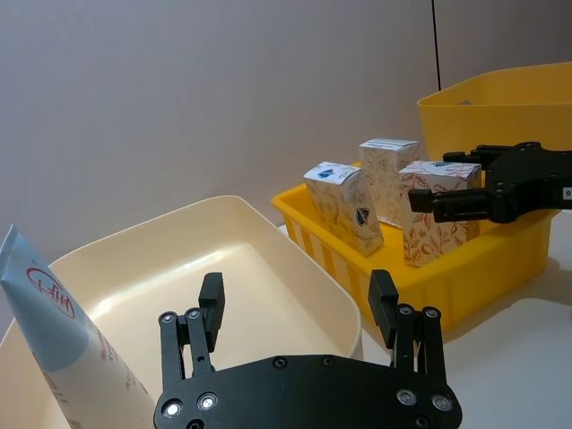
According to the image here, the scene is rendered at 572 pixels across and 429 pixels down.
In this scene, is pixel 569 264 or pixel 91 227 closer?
pixel 569 264

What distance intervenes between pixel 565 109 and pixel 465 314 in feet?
0.753

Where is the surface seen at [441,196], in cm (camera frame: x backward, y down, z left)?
(-26.7, -1.3, -11.8)

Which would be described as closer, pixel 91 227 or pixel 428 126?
pixel 91 227

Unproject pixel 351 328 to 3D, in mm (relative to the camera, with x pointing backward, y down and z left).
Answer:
(-226, 74, -42)

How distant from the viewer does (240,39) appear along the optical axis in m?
0.432

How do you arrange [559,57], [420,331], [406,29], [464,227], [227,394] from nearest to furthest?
[227,394] → [420,331] → [464,227] → [406,29] → [559,57]

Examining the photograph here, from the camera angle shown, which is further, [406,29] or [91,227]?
[406,29]

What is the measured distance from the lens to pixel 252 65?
17.59 inches

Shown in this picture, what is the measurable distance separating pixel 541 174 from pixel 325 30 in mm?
342

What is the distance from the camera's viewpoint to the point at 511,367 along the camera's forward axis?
9.45 inches

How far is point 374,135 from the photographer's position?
0.552 m

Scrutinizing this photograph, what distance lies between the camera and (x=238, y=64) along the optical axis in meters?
0.440

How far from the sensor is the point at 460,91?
21.56 inches

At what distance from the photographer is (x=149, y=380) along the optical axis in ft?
1.029

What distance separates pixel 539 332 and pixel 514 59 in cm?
55.3

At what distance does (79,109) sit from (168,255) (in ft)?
0.657

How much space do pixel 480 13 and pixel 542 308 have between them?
0.499 metres

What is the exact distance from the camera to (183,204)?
1.528ft

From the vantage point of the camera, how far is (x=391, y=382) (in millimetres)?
117

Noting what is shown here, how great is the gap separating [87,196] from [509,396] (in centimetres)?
44.9

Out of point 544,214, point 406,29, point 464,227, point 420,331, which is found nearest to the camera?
point 420,331

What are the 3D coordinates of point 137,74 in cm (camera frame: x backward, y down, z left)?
(-40.0, -16.0, 16.9)
